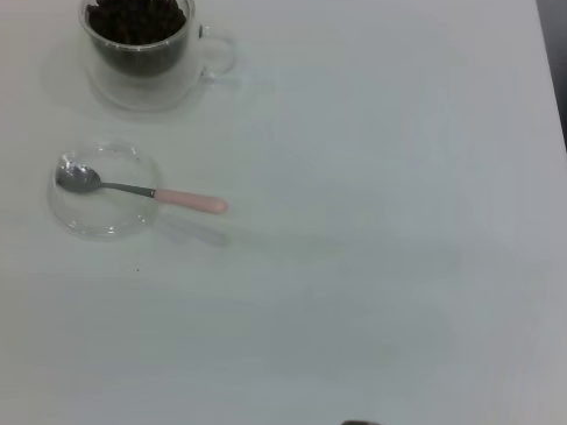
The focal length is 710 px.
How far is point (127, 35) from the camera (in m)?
0.54
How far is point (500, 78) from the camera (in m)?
0.61
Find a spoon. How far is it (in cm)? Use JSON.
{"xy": [79, 178], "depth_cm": 53.8}
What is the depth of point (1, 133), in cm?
55.3
